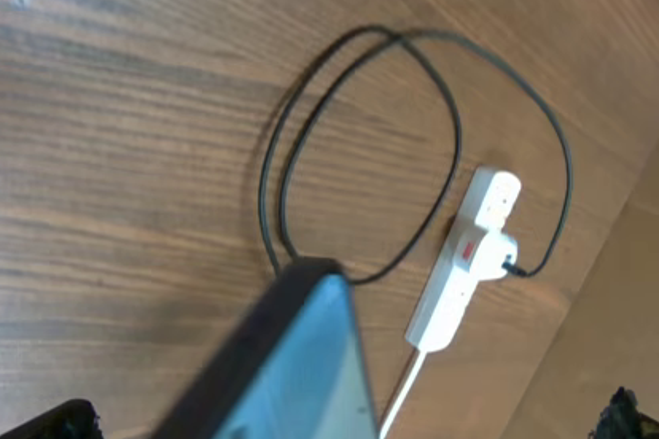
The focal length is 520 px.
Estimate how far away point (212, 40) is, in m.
0.307
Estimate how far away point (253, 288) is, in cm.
40.9
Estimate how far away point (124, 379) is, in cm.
36.9
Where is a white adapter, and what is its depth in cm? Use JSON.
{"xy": [476, 252], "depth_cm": 49.8}
